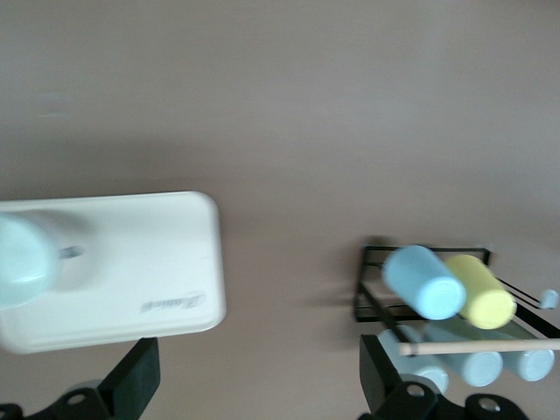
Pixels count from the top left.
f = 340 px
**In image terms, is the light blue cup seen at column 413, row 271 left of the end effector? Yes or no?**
no

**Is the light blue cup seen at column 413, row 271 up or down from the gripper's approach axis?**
Go down.

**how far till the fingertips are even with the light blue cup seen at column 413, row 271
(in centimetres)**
About 26.4 cm, forward only.

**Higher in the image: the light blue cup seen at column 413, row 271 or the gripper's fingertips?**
In the image, the light blue cup seen at column 413, row 271 appears higher than the gripper's fingertips.

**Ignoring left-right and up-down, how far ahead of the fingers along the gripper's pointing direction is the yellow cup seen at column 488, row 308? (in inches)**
Close to 9.6 in.

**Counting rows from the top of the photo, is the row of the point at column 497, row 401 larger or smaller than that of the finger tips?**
The row number is larger for the point at column 497, row 401.

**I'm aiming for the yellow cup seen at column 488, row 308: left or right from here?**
It's right for the yellow cup seen at column 488, row 308.

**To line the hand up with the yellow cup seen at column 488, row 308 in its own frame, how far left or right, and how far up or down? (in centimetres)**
The gripper should go 26.4 cm right and 7.6 cm down.

